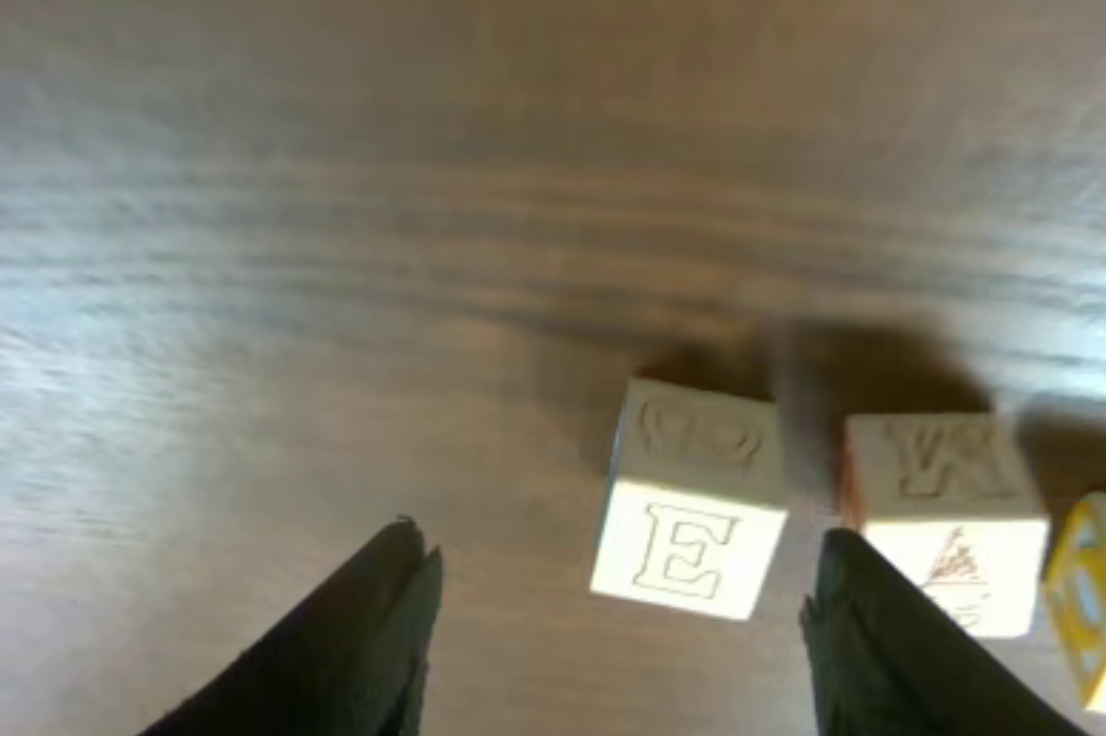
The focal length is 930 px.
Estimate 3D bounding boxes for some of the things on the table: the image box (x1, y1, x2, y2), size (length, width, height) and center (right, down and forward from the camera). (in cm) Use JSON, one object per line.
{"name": "wooden letter block", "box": [590, 379, 787, 619], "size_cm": [3.0, 2.9, 3.1], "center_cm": [2.6, 2.2, 17.9]}

